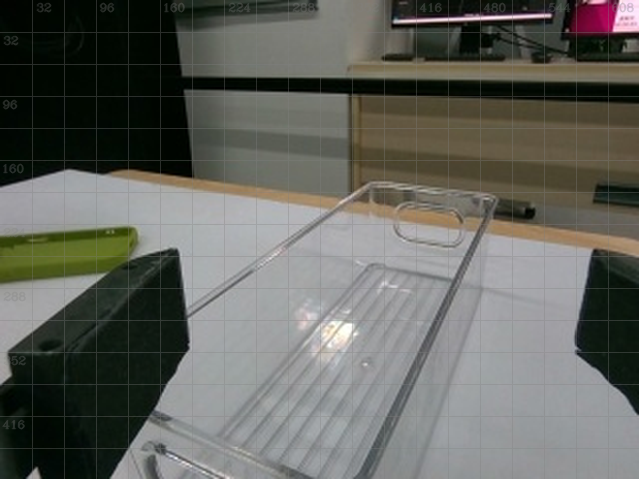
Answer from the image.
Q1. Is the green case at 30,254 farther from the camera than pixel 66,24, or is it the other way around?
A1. Pixel 66,24.

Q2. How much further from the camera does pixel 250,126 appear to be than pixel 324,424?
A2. Roughly 59.8 inches.

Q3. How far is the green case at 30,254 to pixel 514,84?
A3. Roughly 39.2 inches.

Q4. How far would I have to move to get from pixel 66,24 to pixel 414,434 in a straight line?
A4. Roughly 66.0 inches.

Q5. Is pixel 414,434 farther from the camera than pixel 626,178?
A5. No.

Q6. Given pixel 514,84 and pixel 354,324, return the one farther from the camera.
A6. Pixel 514,84.

